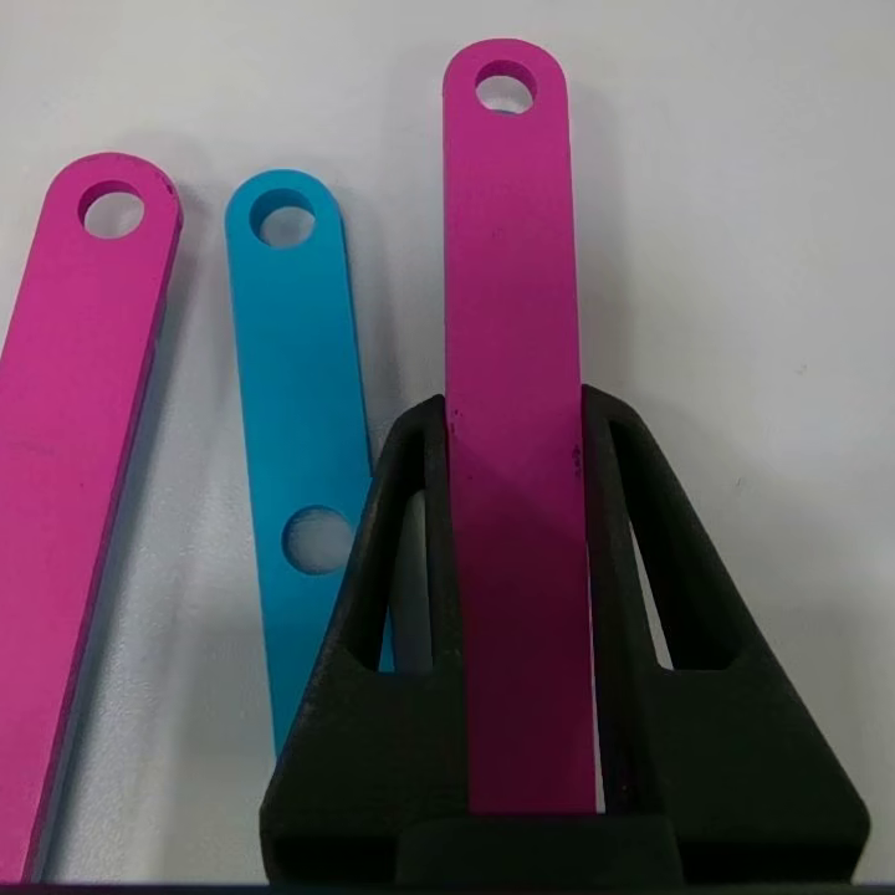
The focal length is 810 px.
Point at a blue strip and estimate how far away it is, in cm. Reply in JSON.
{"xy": [307, 449], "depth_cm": 11.9}
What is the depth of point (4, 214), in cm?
12.6
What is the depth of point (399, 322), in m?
0.127
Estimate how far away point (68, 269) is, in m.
0.121
